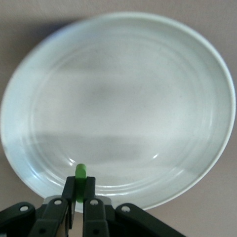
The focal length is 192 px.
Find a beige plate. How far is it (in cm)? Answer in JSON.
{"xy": [132, 98], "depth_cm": 16.9}
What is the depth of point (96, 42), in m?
0.14
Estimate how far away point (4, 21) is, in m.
0.14
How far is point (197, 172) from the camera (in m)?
0.19
